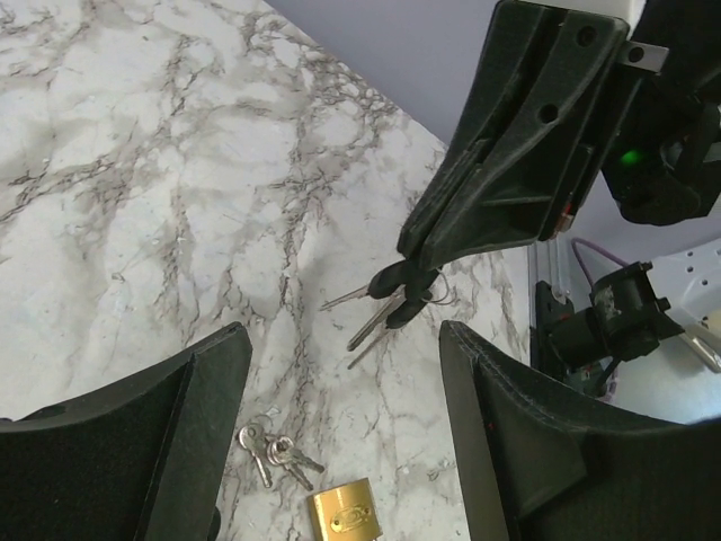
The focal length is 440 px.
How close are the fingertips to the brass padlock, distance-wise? about 8.1 in
